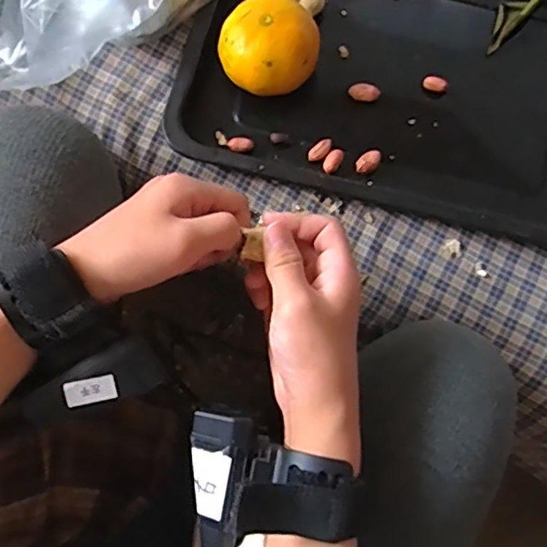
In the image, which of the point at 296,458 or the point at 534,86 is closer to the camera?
the point at 296,458

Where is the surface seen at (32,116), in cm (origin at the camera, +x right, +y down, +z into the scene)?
(-13.7, -8.9, 32.6)

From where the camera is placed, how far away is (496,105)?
1.351 feet

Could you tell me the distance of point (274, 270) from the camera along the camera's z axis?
28.0 centimetres

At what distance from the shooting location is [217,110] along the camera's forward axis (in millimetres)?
391

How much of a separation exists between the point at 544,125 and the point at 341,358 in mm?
262

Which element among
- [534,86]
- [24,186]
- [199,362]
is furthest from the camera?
[199,362]

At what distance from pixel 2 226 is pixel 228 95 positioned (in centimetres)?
17.8

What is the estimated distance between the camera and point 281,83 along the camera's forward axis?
0.38m

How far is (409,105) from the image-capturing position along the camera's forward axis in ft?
1.32

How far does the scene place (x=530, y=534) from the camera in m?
0.72

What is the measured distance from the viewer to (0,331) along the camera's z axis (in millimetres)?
257

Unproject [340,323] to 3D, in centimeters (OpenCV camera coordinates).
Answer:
(3.2, 2.4, 27.2)

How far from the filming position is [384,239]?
0.38 m

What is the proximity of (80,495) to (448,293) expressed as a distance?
0.834 feet

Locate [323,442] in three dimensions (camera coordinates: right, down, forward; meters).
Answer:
(0.023, 0.078, 0.261)

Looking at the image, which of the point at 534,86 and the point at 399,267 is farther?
the point at 534,86

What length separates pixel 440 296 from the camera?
375 millimetres

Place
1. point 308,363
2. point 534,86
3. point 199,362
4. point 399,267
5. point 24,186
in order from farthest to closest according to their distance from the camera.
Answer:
point 199,362 > point 534,86 > point 399,267 > point 24,186 > point 308,363

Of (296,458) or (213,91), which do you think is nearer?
(296,458)

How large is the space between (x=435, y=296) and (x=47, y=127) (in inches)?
10.26

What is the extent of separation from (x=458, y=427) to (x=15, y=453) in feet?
0.76

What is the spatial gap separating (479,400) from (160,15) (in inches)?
12.35
